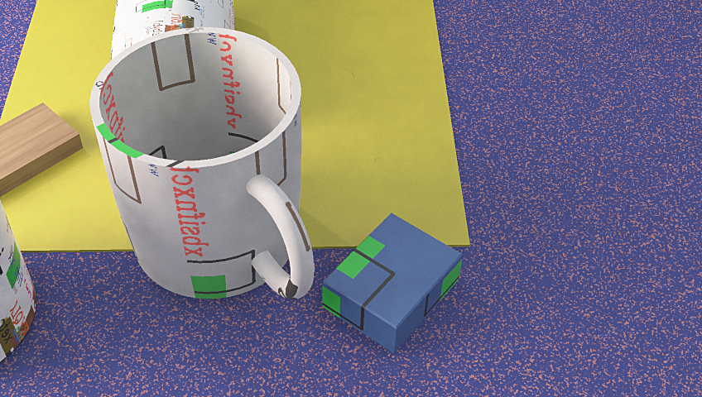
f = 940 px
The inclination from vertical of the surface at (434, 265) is 90°.
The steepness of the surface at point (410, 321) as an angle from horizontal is 90°.
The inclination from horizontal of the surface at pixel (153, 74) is 89°.
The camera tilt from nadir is 42°.
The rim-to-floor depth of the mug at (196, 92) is 91mm.
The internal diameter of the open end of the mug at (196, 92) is 82mm.
